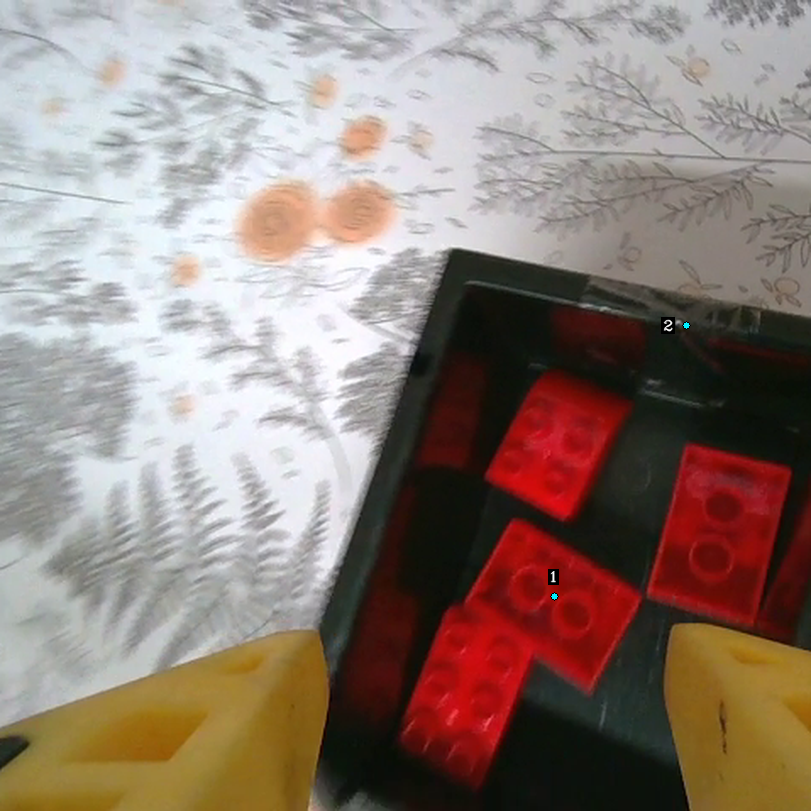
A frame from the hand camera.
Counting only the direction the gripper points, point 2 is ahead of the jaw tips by three inches.
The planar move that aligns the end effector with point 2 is two inches to the right and one inch up.
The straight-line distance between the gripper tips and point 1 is five inches.
